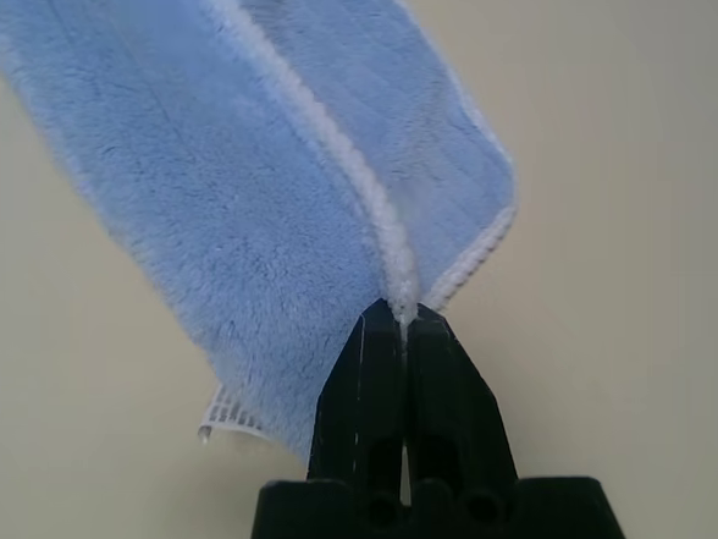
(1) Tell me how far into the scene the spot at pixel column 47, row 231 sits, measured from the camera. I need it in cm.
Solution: Somewhere near 15.6 centimetres.
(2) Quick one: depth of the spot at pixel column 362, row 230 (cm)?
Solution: Close to 15.8 centimetres.
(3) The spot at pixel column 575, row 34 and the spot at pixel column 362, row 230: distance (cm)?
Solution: About 20.2 centimetres apart.
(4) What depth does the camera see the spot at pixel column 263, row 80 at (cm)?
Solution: 16.1 centimetres or so.
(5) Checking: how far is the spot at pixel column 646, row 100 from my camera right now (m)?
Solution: About 0.275 metres from the camera.
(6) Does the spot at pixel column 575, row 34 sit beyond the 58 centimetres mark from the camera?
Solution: nope
